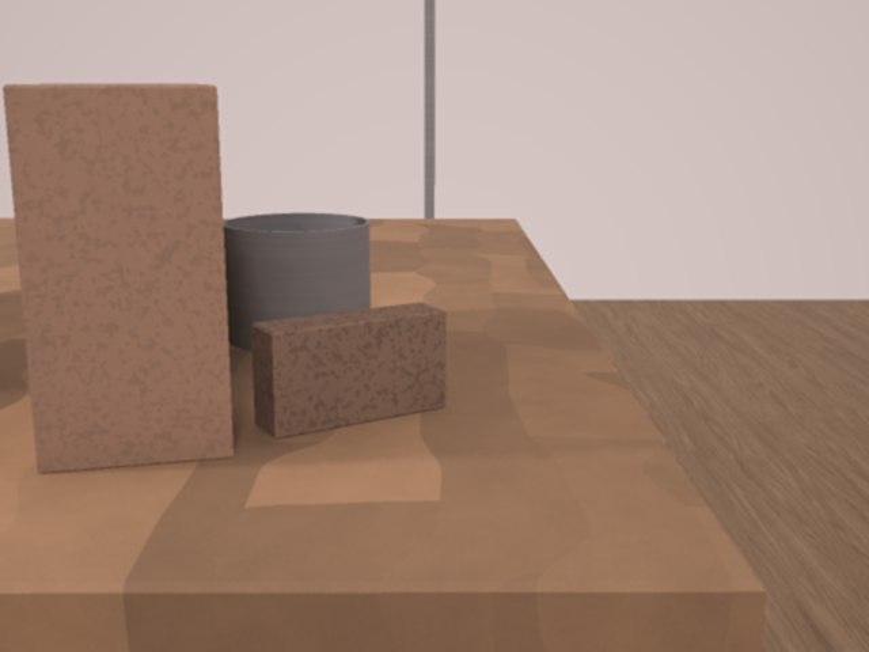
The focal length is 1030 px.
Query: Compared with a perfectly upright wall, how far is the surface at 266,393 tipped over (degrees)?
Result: 0
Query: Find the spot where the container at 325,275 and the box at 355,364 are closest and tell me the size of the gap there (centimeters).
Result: 8.0
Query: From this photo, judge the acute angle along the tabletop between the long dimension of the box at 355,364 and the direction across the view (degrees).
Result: 32
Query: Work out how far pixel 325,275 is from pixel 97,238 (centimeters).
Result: 16.1
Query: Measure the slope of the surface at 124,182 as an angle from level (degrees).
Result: 90
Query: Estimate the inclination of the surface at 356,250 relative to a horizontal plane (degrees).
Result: 90
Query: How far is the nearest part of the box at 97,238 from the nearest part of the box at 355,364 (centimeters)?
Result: 0.9
